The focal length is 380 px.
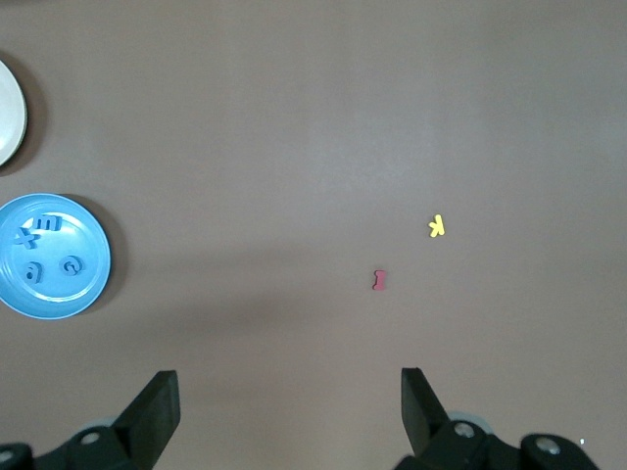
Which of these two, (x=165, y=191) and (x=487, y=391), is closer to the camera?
(x=165, y=191)

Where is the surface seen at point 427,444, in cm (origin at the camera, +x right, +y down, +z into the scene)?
(3.2, 5.9, 10.7)

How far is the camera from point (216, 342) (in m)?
0.626

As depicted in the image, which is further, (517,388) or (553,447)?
(517,388)

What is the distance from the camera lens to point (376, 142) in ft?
1.972

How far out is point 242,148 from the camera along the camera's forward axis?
59.8cm

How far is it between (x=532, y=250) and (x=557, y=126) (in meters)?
0.202

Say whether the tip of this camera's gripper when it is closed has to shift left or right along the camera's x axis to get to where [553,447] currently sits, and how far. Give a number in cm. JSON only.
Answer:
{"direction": "right", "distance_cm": 7.0}

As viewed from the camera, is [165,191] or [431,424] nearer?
[431,424]

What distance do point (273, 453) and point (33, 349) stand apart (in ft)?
1.434

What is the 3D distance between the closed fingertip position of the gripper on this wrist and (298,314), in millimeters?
465

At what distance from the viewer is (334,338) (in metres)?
0.628

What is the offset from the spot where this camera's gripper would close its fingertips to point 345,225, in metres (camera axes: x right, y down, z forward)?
(0.059, -0.077, 0.448)

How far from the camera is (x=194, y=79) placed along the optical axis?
58.8cm

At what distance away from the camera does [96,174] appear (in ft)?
1.960

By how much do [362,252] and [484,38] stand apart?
38.6 cm

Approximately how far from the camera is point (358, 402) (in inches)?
25.18

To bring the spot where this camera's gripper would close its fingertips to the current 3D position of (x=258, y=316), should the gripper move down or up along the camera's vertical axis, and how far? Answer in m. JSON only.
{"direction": "down", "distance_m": 0.072}

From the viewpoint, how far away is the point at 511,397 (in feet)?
2.110

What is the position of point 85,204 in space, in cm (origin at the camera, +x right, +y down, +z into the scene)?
(-36.7, -5.2, 60.1)

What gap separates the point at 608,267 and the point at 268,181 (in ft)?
1.905

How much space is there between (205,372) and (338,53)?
22.03 inches

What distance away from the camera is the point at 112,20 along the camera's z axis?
0.578m

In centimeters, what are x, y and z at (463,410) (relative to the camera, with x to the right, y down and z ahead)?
(25.4, 29.8, 64.4)

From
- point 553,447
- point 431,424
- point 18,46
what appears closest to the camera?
point 553,447

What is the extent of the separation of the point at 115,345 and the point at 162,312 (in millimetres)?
97

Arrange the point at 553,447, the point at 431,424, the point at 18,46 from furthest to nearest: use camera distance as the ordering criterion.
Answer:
the point at 18,46 > the point at 431,424 > the point at 553,447
